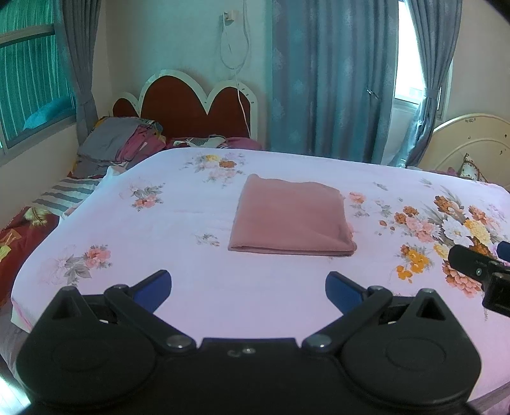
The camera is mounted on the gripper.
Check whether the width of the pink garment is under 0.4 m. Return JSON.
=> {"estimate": true}
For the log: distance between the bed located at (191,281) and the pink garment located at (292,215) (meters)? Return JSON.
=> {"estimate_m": 0.260}
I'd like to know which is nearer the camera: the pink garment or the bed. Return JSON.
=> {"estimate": "bed"}
